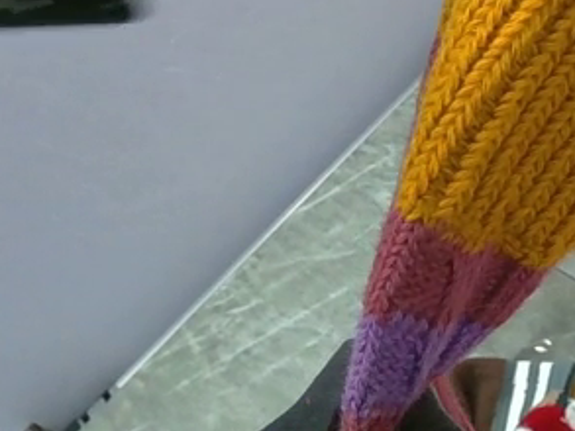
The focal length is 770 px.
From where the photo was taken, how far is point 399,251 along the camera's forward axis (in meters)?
0.085

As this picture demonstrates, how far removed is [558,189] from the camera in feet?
0.272

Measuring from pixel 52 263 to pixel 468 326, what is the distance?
700mm

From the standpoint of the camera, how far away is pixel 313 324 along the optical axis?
67.7 centimetres

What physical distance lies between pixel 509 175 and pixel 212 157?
2.321 ft

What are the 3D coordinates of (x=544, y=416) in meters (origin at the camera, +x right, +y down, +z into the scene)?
(0.155, 0.122, 0.444)

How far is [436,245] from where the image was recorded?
8.4 centimetres

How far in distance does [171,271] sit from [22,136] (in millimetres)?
200

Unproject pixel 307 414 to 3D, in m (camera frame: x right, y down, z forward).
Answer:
(0.003, 0.027, 0.102)

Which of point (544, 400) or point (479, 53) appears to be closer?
point (479, 53)

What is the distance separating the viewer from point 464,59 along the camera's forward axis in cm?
8.0

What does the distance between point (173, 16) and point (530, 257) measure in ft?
2.174

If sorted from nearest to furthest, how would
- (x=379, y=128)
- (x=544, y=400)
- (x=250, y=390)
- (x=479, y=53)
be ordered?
1. (x=479, y=53)
2. (x=544, y=400)
3. (x=250, y=390)
4. (x=379, y=128)

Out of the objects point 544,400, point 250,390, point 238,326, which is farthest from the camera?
point 238,326

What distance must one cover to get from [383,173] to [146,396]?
309 millimetres

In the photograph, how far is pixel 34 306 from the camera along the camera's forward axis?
755 millimetres

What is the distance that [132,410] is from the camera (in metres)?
0.743

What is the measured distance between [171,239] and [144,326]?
9.8 centimetres

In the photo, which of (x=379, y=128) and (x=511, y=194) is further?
(x=379, y=128)

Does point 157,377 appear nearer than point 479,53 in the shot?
No

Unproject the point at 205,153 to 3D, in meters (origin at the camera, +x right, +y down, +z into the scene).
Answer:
(-0.078, -0.059, 0.776)

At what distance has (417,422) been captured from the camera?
97 millimetres

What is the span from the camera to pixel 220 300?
768 millimetres
